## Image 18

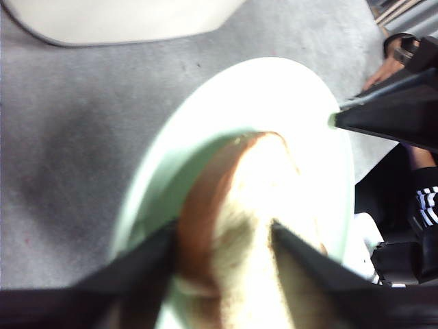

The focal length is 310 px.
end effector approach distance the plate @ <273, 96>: 61 millimeters
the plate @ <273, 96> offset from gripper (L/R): 28 millimeters right
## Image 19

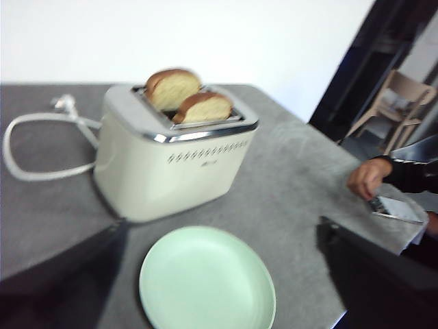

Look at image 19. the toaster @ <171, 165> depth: 446 millimeters
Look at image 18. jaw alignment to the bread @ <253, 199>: 12 millimeters right; 14 millimeters up
